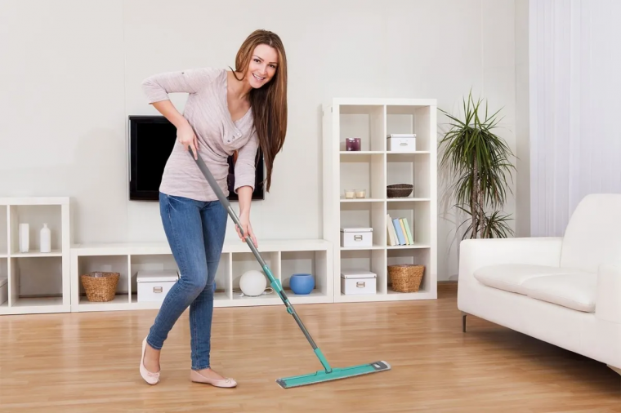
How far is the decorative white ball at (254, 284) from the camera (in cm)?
444.1
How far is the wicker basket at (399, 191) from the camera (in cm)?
461.5
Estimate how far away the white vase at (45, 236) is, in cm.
418.4
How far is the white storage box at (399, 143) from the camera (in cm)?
454.7
